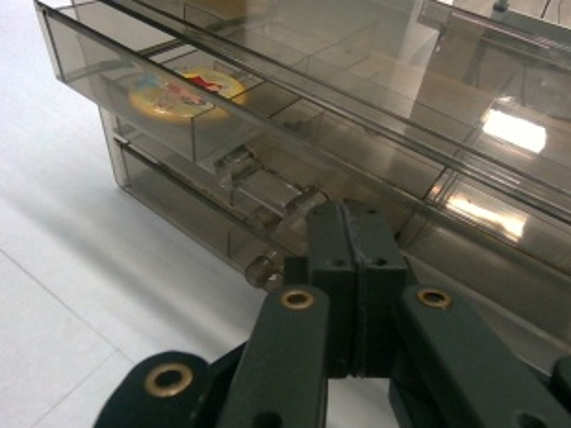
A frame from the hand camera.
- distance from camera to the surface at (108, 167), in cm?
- 24 cm or so.
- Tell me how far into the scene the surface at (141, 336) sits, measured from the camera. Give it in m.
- The camera is 0.17 m from the surface at (141, 336).
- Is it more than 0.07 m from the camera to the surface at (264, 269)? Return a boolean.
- True
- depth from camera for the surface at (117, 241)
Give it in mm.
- Estimated at 203 mm.
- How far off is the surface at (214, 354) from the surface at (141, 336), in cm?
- Straight line: 3 cm.
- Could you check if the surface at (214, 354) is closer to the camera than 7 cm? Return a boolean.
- False
